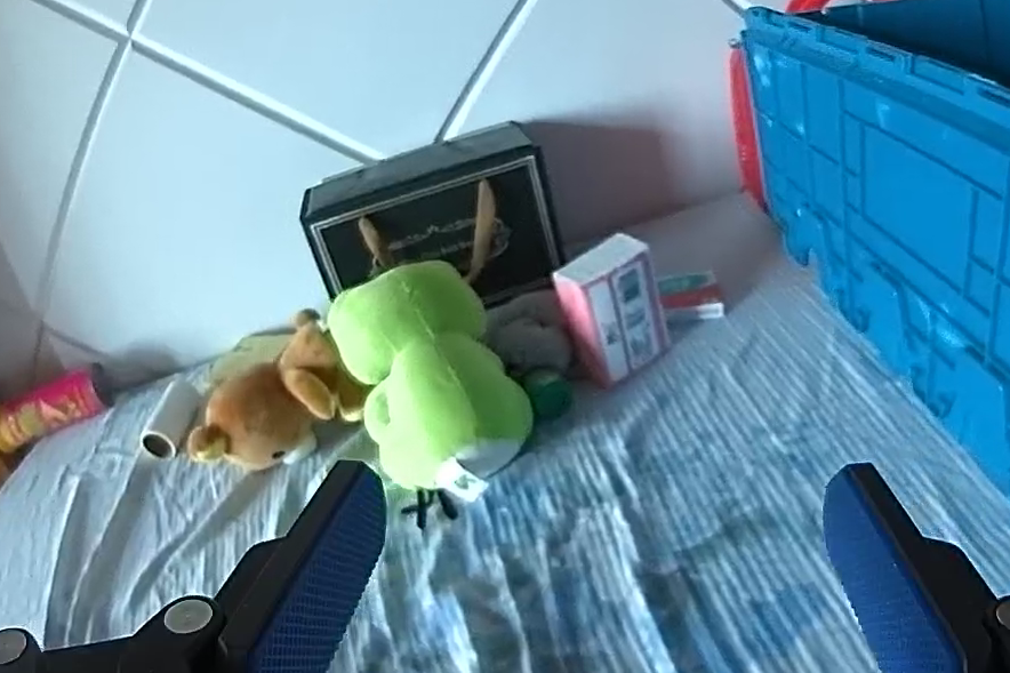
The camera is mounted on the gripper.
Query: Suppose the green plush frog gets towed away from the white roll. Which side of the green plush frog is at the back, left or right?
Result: Left
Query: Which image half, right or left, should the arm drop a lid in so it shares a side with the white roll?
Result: Left
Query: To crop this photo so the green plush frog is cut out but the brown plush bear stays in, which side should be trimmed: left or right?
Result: Right
